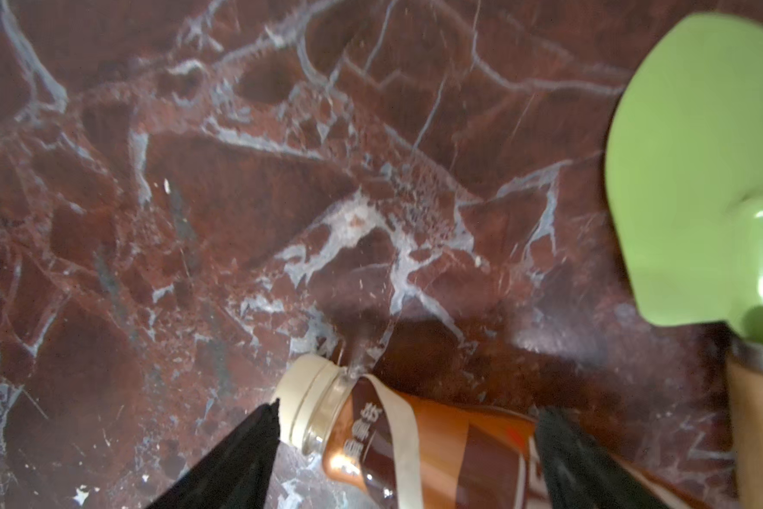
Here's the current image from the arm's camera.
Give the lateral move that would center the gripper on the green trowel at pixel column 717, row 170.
Right by 10.4 centimeters

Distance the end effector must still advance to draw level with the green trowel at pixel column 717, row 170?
3.7 centimeters

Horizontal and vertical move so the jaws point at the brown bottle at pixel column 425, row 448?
Right by 0.7 centimeters, down by 1.4 centimeters

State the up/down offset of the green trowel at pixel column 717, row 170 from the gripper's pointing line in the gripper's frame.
Up by 6.7 centimeters

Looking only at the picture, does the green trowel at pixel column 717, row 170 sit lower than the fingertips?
No

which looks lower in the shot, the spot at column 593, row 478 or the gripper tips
The spot at column 593, row 478

